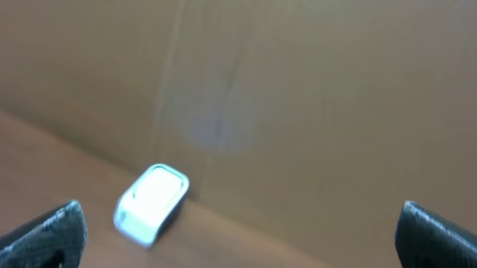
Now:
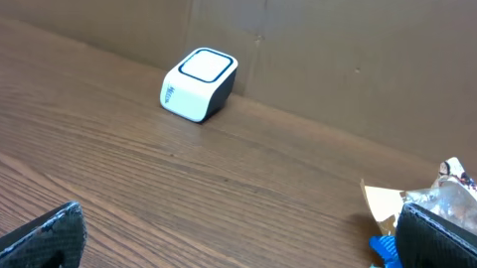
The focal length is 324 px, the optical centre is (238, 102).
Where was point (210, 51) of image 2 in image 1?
[164, 168]
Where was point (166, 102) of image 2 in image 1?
[119, 225]
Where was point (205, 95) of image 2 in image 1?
[153, 225]
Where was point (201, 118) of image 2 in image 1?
[151, 241]
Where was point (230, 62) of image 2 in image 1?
[181, 183]
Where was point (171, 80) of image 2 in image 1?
[125, 205]
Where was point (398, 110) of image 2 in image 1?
[331, 230]
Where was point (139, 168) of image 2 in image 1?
out of view
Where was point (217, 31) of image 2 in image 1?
[175, 142]
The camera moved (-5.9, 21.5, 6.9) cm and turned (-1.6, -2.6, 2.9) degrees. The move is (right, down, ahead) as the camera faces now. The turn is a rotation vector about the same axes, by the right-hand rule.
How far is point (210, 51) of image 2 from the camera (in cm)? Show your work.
Same point in image 1: (164, 168)
Lens distortion: small
With the camera's turn undone = (164, 168) rotated by (1.6, 2.6, -2.9) degrees = (183, 161)
Parallax in y = 161 - 51 = 110 px
Pixels from centre = 161 - 102 = 59 px
Depth = (focal length * move down - pixels from centre * move ahead) / parallax = (324 * 21.5 - 59 * 6.9) / 110 = (6966 - 407.1) / 110 = 6558.9 / 110 = 59.6 cm
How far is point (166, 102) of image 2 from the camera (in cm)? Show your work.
Same point in image 1: (119, 225)
Lens distortion: small
With the camera's turn undone = (119, 225) rotated by (1.6, 2.6, -2.9) degrees = (142, 218)
Parallax in y = 218 - 102 = 116 px
Pixels from centre = 218 - 102 = 116 px
Depth = (focal length * move down - pixels from centre * move ahead) / parallax = (324 * 21.5 - 116 * 6.9) / 116 = (6966 - 800.4) / 116 = 6165.6 / 116 = 53.2 cm
